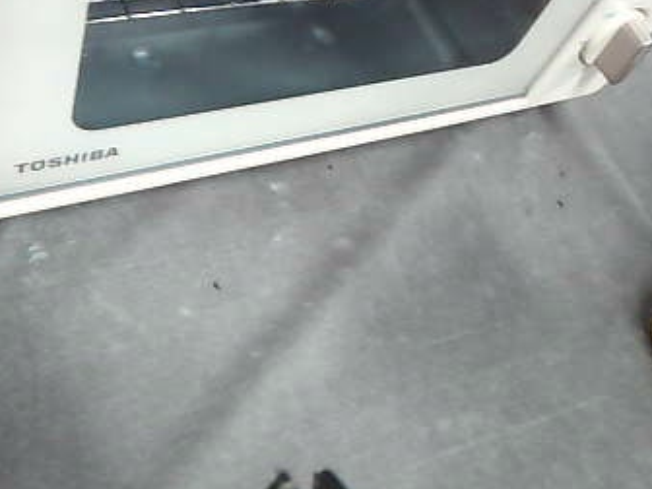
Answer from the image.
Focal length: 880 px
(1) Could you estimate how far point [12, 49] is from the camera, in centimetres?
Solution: Looks like 27.8 centimetres.
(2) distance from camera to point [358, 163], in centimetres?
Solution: Around 46.8 centimetres.
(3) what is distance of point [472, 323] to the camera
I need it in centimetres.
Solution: Somewhere near 43.5 centimetres.
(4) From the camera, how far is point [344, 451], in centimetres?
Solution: Depth: 37.4 centimetres.
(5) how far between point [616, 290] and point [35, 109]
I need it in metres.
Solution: Somewhere around 0.319 metres.
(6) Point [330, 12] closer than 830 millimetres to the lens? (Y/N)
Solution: Y
